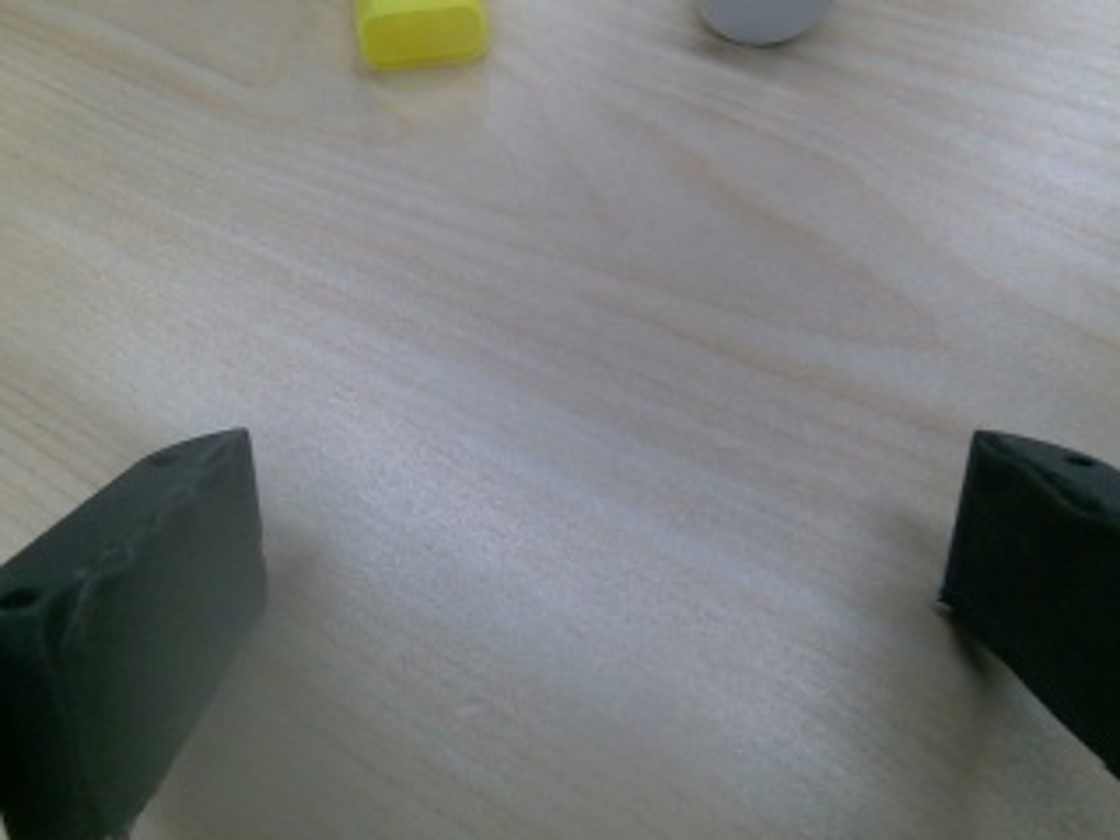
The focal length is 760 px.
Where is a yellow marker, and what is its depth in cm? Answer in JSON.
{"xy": [397, 43], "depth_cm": 13.9}
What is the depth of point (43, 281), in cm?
12.2
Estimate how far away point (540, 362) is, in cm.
11.5
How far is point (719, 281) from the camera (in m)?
0.121
